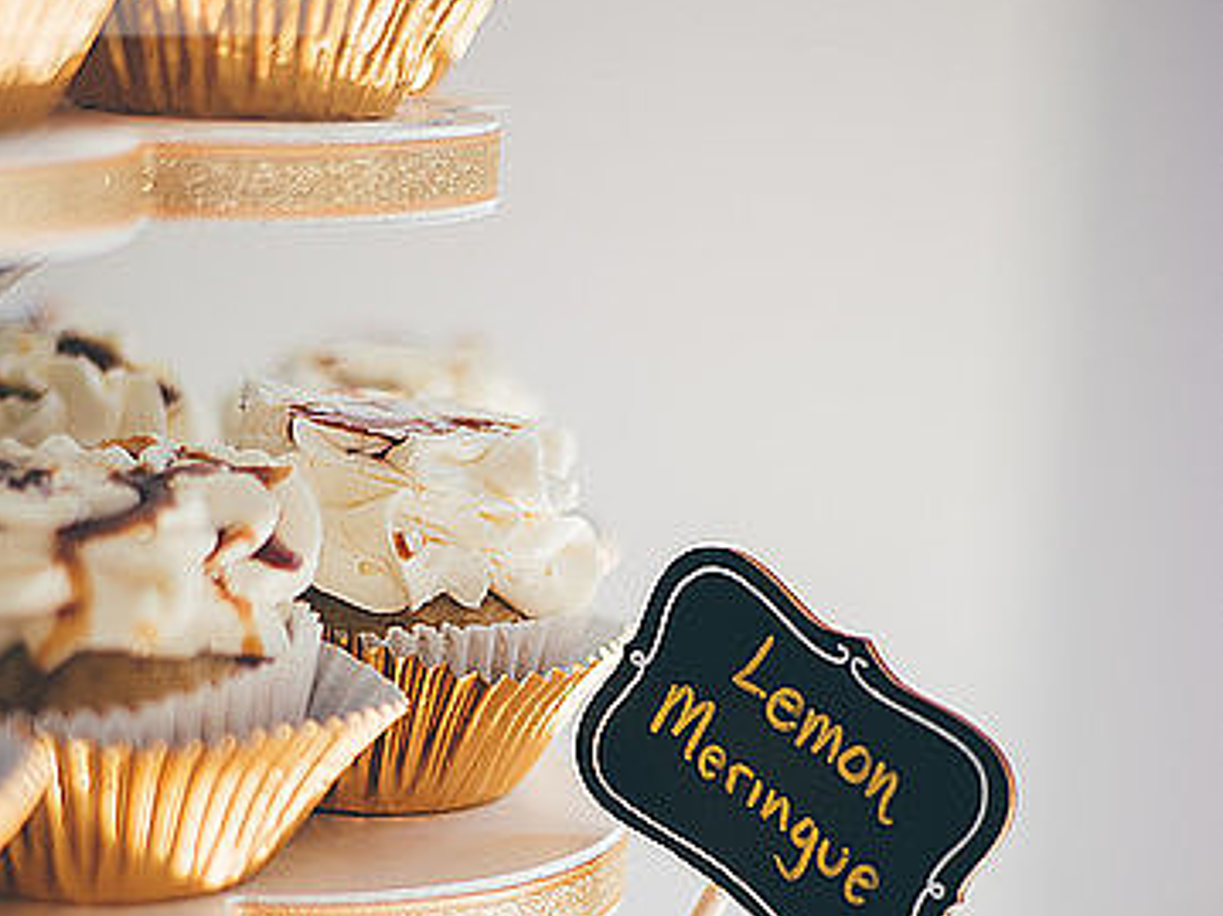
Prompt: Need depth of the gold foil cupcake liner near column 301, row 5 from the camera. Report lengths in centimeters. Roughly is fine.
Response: 55 centimeters.

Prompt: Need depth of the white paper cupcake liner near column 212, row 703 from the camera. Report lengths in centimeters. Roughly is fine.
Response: 53 centimeters.

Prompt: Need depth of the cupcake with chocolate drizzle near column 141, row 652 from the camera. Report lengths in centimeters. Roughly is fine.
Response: 53 centimeters.

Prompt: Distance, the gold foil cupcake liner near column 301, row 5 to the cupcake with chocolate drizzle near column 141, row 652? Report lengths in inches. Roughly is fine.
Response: 4 inches.

